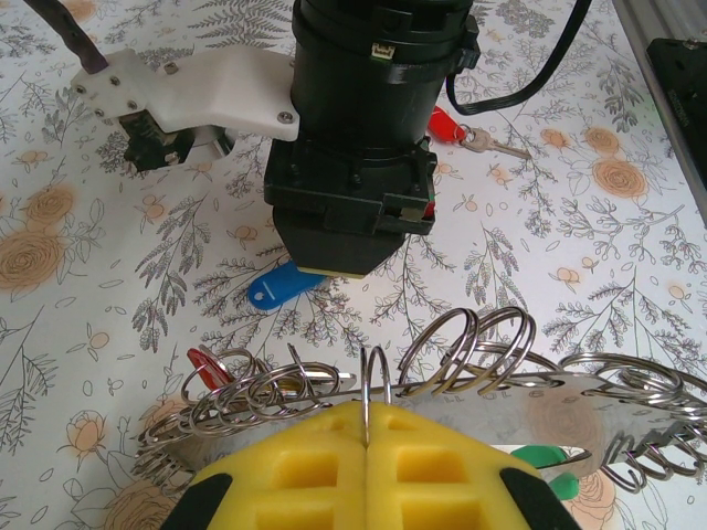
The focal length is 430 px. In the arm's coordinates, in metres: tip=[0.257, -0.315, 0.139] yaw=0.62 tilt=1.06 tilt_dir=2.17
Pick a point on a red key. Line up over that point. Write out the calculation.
Red key: pixel (445, 129)
Going straight down, the gripper lands at: (356, 495)
Offset right in the picture ≈ 0.069 m
Offset up in the picture ≈ 0.244 m
Picture right, in the arm's axes = (cos(yaw), sin(yaw)) = (cos(0.62), sin(0.62)) = (0.814, 0.581)
Picture up, in the arm's axes = (-sin(yaw), cos(yaw)) = (-0.581, 0.814)
Move = offset right × picture right + offset up × picture up = 0.069 × (0.814, 0.581) + 0.244 × (-0.581, 0.814) = (-0.086, 0.239) m
Goal = tip + move = (0.257, -0.315) + (-0.086, 0.239) = (0.171, -0.076) m
Length of the move = √((-0.086)² + 0.239²) = 0.254 m
Already lined up (within 0.02 m)? 0.254 ≥ 0.02, so no
